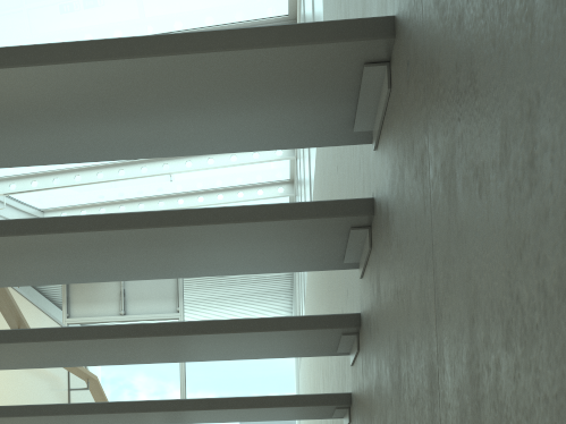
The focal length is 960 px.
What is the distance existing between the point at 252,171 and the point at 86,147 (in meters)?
12.2

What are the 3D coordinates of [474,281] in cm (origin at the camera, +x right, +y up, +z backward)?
(20, -8, -106)

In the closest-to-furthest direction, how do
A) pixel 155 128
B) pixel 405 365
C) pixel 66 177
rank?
pixel 405 365, pixel 155 128, pixel 66 177

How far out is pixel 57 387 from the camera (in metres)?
5.45

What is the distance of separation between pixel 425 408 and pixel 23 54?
0.94 m

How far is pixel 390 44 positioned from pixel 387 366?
60cm

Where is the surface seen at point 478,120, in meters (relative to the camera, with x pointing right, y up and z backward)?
(0.19, 0.09, -1.05)

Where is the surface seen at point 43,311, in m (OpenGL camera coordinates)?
(-1.32, -0.53, -5.27)

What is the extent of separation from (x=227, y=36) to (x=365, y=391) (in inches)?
42.2

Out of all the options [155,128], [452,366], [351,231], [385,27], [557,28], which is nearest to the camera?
[557,28]

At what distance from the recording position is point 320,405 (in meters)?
3.02

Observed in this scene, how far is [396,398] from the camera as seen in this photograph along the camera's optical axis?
1.79 m

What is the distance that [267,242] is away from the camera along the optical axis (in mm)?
2341

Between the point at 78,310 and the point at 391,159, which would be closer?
the point at 391,159

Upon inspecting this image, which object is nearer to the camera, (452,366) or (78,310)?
(452,366)

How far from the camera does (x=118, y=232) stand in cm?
220

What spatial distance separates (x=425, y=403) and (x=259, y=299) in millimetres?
14827

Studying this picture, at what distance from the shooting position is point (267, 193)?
1491 centimetres

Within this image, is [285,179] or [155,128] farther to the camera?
[285,179]

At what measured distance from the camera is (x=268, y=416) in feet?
10.8

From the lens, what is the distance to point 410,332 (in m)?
1.59

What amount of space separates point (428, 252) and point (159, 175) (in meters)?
12.0

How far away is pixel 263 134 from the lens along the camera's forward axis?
7.00 feet
